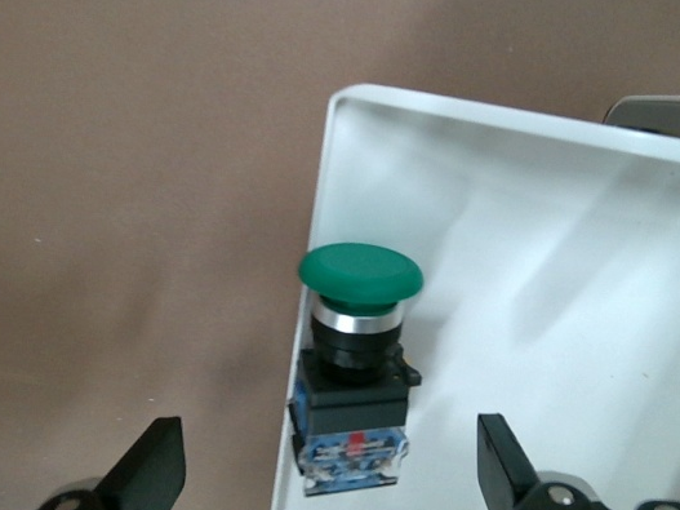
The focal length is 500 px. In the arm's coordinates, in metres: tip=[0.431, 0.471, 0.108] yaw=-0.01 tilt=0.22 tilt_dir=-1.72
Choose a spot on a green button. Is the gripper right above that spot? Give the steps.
Green button: at (356, 364)
Spot straight below the gripper: (336, 374)
Gap right in the image ≈ 0.008 m
Gap up in the image ≈ 0.005 m
Image right, in the arm's axes = (cos(yaw), sin(yaw)) = (cos(-0.01), sin(-0.01)) = (1.000, -0.010)
Image up, in the arm's axes = (-sin(yaw), cos(yaw)) = (0.010, 1.000)
Move = gap right · image right + gap up · image up = 0.008 · (1.000, -0.010) + 0.005 · (0.010, 1.000) = (0.008, 0.005) m
New position = tip + move = (0.431, 0.471) + (0.008, 0.005) = (0.439, 0.476) m
Length of the move = √(0.008² + 0.005²) = 0.009 m
Lined up (within 0.02 m)? 0.009 < 0.02, so yes
